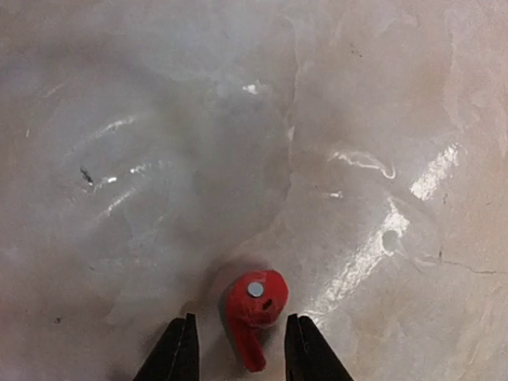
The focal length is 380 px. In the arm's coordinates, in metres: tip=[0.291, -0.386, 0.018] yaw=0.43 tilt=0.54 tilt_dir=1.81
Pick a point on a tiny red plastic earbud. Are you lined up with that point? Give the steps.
Tiny red plastic earbud: at (258, 297)
Spot straight below the gripper: (238, 325)
Error right in the picture ≈ 0.005 m
Error up in the picture ≈ 0.010 m
Picture right, in the arm's axes = (cos(yaw), sin(yaw)) = (cos(0.43), sin(0.43)) = (0.909, 0.417)
Picture up, in the arm's axes = (-sin(yaw), cos(yaw)) = (-0.417, 0.909)
Move = error right × picture right + error up × picture up = 0.005 × (0.909, 0.417) + 0.010 × (-0.417, 0.909) = (0.000, 0.011) m
Goal = tip + move = (0.291, -0.386) + (0.000, 0.011) = (0.291, -0.375) m
Distance to move = √(0.000² + 0.011²) = 0.011 m
Lined up (within 0.02 m)? 0.011 < 0.02, so yes
